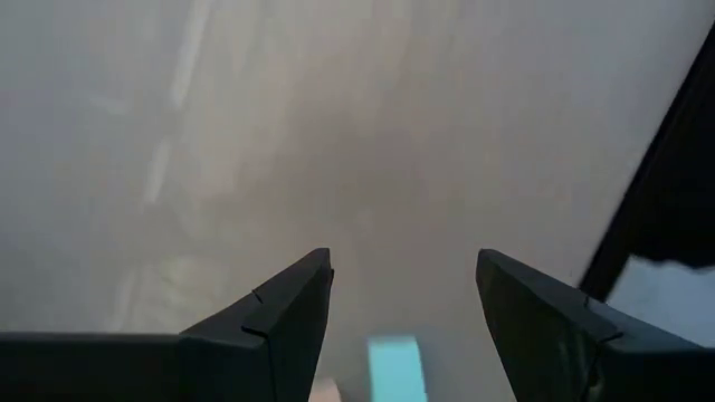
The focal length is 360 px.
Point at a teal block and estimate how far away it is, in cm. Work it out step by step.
Location: (393, 366)
Edges: (369, 372), (421, 367)
Apparent span = sqrt((421 - 369)**2 + (372 - 367)**2) = 52 px
Actual span ~ 3.1 cm
Depth = focal length * actual span / apparent span = 360 * 3.1 / 52 = 21.5 cm
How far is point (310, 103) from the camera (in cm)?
18.2
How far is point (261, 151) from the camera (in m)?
0.18
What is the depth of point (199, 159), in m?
0.18
